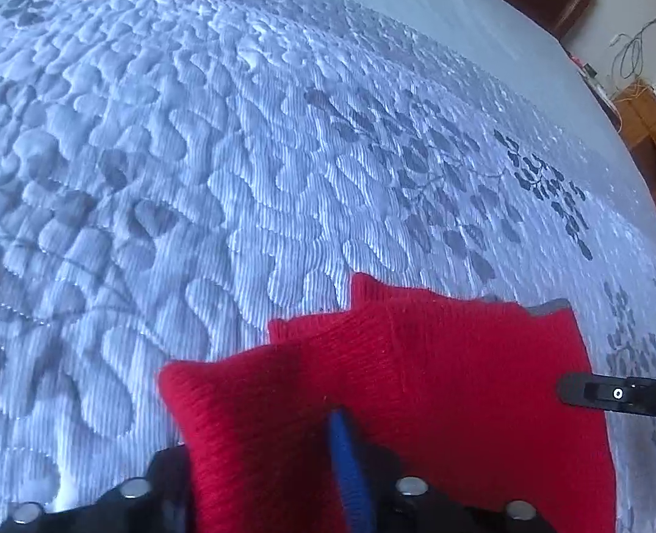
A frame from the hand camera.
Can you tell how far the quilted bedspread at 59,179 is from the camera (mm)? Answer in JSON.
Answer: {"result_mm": 135}
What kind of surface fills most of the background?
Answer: It is a pale bluish quilted cover with a dark leaf pattern, apparently spread over a bed.
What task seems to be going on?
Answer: A gripper seems to be handling or folding a red piece of knit fabric.
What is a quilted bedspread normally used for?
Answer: It is normally used to cover a bed and keep it neat and warm.
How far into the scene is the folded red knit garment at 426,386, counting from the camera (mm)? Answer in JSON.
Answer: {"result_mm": 143}
